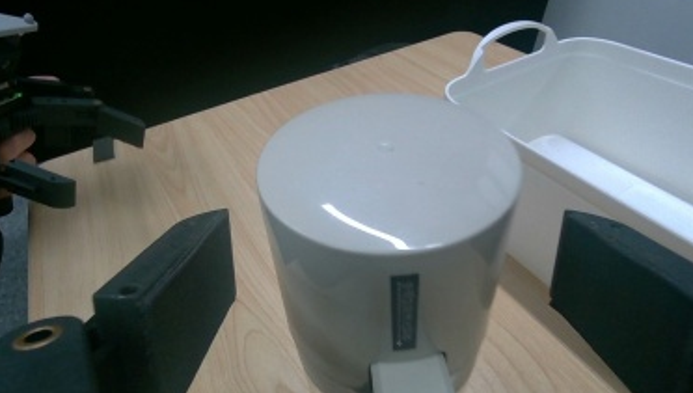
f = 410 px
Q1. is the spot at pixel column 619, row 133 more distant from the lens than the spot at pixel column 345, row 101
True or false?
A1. True

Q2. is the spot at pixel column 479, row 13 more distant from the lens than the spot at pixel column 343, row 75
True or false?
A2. True

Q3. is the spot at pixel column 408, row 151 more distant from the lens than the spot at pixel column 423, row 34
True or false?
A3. False

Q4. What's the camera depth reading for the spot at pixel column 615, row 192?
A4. 32.7 cm

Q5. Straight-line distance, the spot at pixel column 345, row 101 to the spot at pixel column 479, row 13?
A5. 161.9 cm

